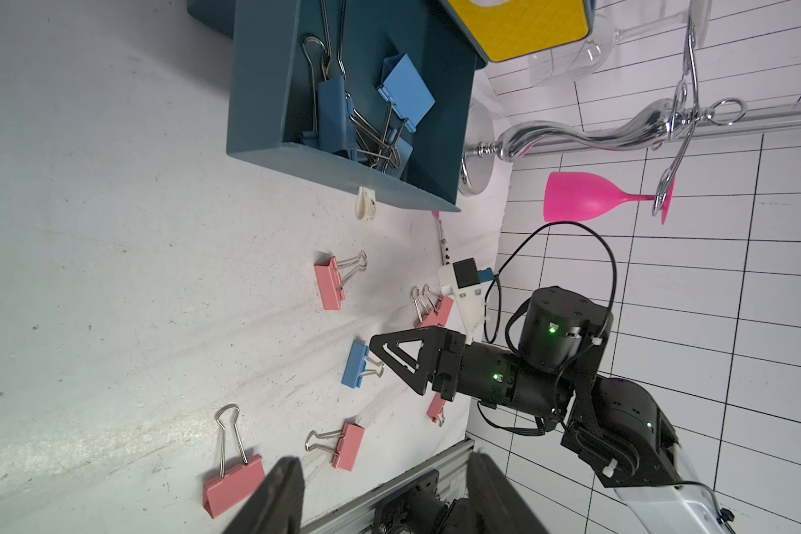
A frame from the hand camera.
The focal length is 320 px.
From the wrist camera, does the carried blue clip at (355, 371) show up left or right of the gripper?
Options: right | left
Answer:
left
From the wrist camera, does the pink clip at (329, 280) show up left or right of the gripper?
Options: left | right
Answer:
left
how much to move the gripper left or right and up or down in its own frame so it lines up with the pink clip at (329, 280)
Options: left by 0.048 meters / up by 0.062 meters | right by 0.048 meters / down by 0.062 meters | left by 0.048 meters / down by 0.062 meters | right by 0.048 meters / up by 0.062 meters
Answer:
left by 0.048 meters / down by 0.062 meters
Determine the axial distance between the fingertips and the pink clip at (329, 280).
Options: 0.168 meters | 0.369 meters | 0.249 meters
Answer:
0.249 meters
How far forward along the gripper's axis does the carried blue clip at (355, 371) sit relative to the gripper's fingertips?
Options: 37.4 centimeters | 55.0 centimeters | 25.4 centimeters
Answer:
25.4 centimeters
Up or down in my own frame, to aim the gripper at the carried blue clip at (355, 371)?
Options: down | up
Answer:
down
